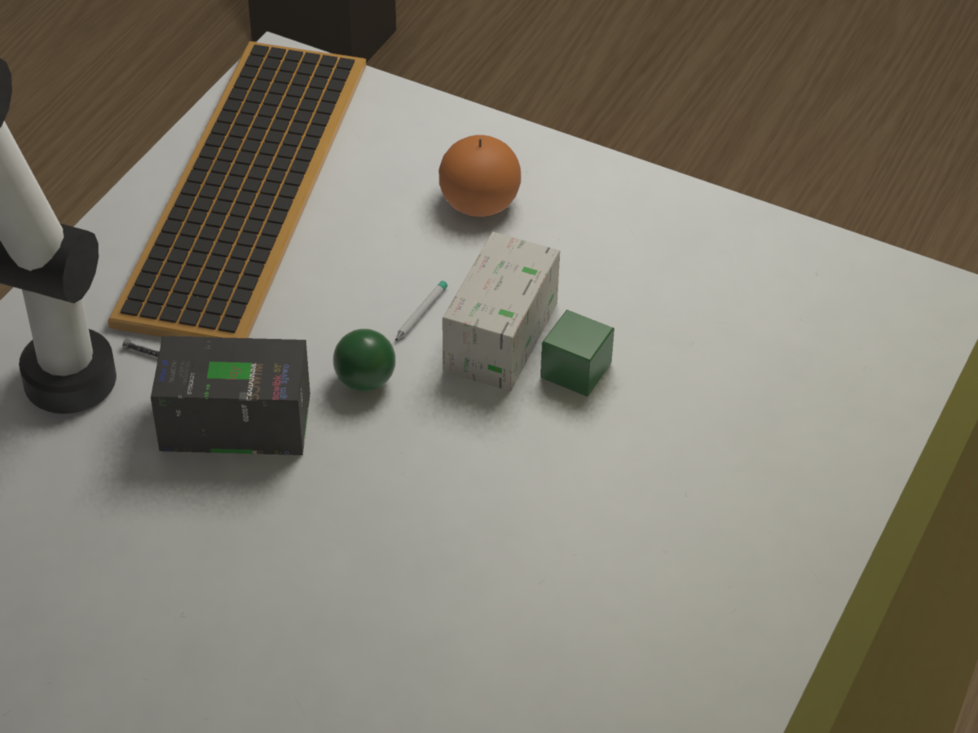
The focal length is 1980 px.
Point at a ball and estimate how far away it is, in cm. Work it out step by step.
Pixel: (364, 360)
Endpoints: (342, 337), (386, 381)
Span in the image = √((386 − 342)² + (381 − 337)²) = 62 px
True span ≈ 5.5 cm
Distance = focal length × true span ÷ span in the image = 1980 × 5.5 ÷ 62 = 175.6 cm
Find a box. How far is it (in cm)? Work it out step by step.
Pixel: (500, 311)
Endpoints: (464, 377), (535, 243)
Span in the image = √((535 − 464)² + (377 − 243)²) = 152 px
True span ≈ 14.1 cm
Distance = focal length × true span ÷ span in the image = 1980 × 14.1 ÷ 152 = 183.7 cm
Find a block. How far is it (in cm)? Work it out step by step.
Pixel: (577, 353)
Endpoints: (563, 386), (590, 318)
Span in the image = √((590 − 563)² + (386 − 318)²) = 73 px
True span ≈ 6.6 cm
Distance = focal length × true span ÷ span in the image = 1980 × 6.6 ÷ 73 = 179.0 cm
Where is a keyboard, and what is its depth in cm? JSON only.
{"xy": [240, 195], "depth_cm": 194.9}
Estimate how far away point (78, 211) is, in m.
3.252
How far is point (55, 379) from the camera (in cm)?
175.2
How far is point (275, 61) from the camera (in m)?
2.096
